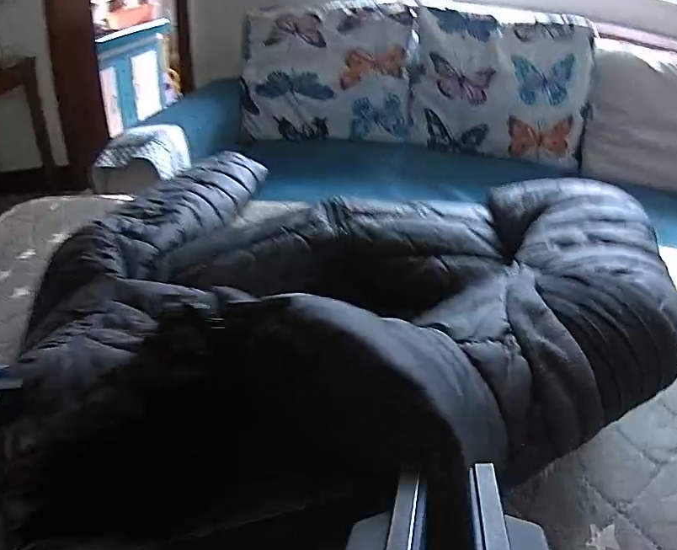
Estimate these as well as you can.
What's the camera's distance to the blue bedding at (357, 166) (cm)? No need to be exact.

approximately 149 cm

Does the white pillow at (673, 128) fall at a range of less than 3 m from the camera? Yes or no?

yes

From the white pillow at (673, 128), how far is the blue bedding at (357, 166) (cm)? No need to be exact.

approximately 99 cm

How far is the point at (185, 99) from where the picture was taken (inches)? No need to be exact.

approximately 62 in

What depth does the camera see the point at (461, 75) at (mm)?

approximately 1495 mm

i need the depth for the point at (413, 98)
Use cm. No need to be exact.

approximately 159 cm

